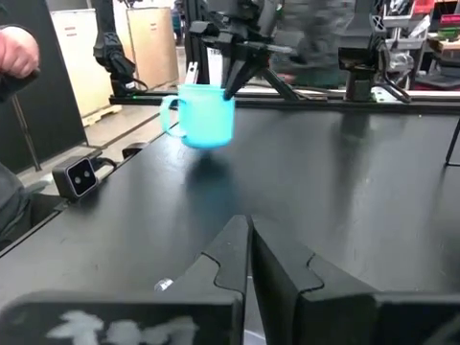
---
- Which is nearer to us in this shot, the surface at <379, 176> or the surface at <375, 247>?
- The surface at <375, 247>.
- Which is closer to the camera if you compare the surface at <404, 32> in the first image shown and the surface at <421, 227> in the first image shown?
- The surface at <421, 227> in the first image shown.
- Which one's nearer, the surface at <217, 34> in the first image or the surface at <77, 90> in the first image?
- The surface at <217, 34> in the first image.
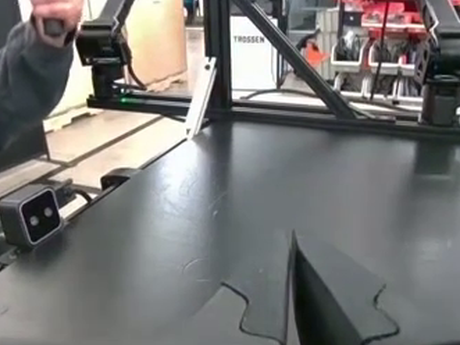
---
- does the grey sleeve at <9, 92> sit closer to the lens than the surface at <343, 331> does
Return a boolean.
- False
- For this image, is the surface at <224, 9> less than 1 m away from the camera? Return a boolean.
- True
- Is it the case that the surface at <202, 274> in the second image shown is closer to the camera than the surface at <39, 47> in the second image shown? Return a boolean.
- True
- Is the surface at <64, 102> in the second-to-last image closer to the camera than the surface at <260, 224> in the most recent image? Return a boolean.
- False
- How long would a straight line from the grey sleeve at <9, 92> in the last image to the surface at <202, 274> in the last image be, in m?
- Roughly 0.366 m.
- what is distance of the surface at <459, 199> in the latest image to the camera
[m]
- Roughly 0.489 m.
